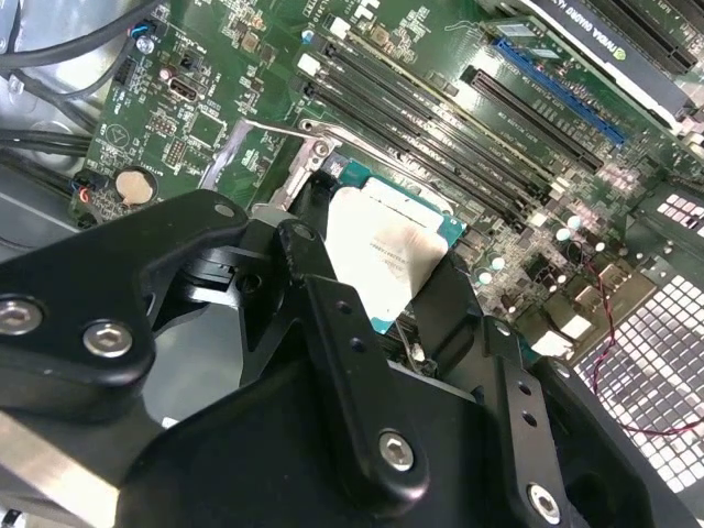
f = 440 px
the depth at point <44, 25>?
Estimated at 22.2 cm.
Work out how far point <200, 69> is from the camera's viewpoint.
That's 22.1 cm.
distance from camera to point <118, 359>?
6.1 cm.
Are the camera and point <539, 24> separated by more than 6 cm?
yes
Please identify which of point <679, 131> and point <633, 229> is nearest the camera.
Going with point <679, 131>.
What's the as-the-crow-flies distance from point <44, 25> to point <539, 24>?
approx 23.8 cm
